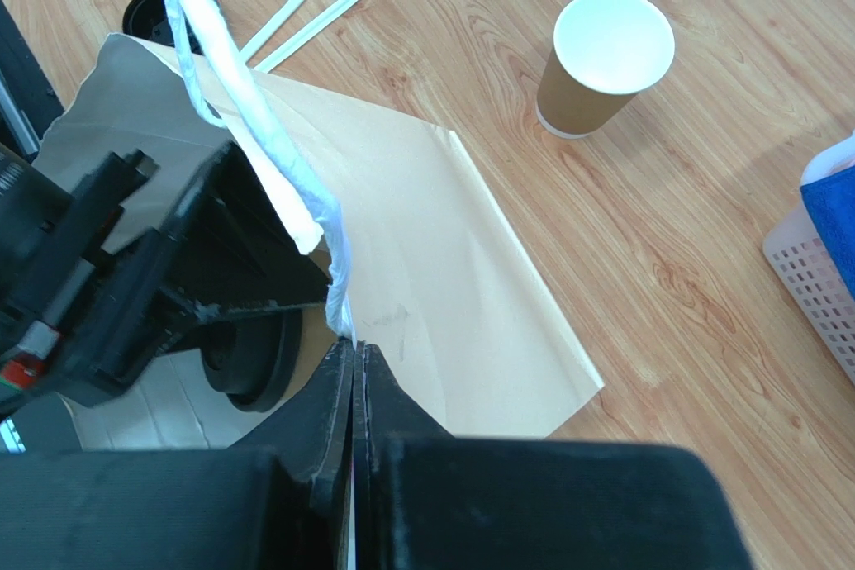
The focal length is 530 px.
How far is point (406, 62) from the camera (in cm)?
49.7
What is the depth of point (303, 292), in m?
0.219
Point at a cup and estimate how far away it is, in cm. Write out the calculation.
Position in the image: (614, 40)
Opposite edges: (550, 54), (655, 82)
Size in the image = sqrt((655 - 550)^2 + (82 - 54)^2) = 109 px
True size: about 7.7 cm
Distance = focal length * true size / size in the image = 530 * 7.7 / 109 = 37.4 cm
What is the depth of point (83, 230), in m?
0.167
